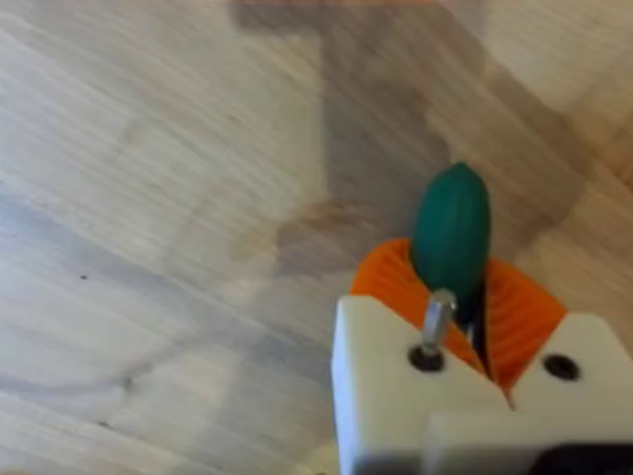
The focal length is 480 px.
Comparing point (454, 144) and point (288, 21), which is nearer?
point (288, 21)

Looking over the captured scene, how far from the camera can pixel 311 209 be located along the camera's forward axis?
0.637 feet

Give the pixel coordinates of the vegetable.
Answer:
(452, 236)

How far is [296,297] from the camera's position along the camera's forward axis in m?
0.212

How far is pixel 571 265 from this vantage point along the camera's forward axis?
0.223 m

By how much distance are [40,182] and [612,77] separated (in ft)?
0.722

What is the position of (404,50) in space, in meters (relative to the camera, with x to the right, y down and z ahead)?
(0.031, -0.067, 0.172)

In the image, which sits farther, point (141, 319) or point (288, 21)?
point (141, 319)

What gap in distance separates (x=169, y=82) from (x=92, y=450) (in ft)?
0.594

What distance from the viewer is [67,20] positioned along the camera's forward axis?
0.156 metres

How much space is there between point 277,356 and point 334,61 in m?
0.132

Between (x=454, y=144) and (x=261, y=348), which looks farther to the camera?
(x=261, y=348)

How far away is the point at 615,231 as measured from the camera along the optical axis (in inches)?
8.56

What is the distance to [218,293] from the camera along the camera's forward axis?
0.206 m

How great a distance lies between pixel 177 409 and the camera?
23.1 cm

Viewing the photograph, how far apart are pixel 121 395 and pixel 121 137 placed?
121 mm

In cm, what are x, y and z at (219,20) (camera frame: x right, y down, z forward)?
(-3.2, -7.2, 16.1)

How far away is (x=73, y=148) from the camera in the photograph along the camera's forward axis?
17.4 cm
